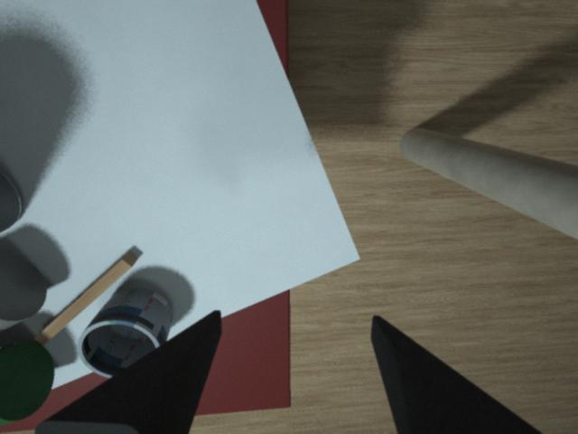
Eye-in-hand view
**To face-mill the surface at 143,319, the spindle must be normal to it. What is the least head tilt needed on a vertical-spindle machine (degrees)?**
89°

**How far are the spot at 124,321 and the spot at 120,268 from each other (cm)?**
3.8 centimetres

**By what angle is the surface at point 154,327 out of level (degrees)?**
89°

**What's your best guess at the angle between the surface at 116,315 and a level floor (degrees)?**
89°

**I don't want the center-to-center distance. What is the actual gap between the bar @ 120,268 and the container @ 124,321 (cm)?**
0.7 centimetres

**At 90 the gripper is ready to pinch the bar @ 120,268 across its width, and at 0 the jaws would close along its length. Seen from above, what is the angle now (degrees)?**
40°

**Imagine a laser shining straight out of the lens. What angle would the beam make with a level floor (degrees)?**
67°

